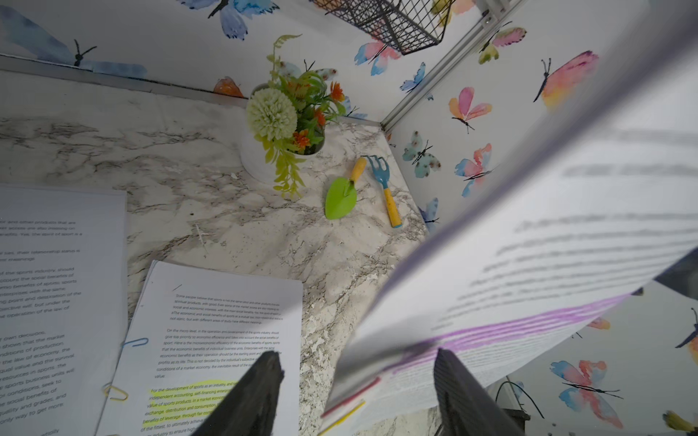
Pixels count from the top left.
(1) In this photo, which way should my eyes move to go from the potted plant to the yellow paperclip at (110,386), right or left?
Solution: Left.
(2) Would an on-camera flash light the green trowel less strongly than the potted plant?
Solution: Yes.
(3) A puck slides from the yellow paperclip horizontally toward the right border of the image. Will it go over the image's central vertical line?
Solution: Yes.
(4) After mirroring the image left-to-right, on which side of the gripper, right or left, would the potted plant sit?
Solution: Right.
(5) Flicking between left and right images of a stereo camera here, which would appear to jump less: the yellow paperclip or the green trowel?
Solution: The green trowel.
